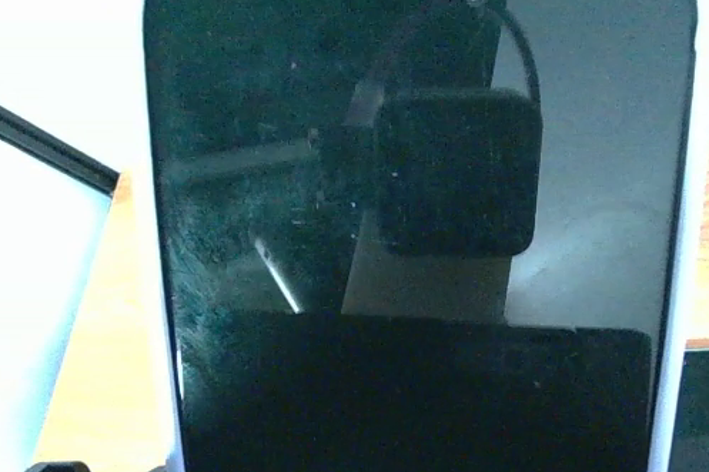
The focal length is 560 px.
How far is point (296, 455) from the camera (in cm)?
8.2
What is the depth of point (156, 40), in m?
0.071
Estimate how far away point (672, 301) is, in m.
0.074
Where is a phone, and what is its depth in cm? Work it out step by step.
Location: (420, 211)
Opposite edges: (159, 310), (684, 310)
Apparent size = 684 - 159 = 525 px
Actual size: about 7.2 cm
Distance from the camera = focal length * actual size / apparent size = 560 * 7.2 / 525 = 7.7 cm
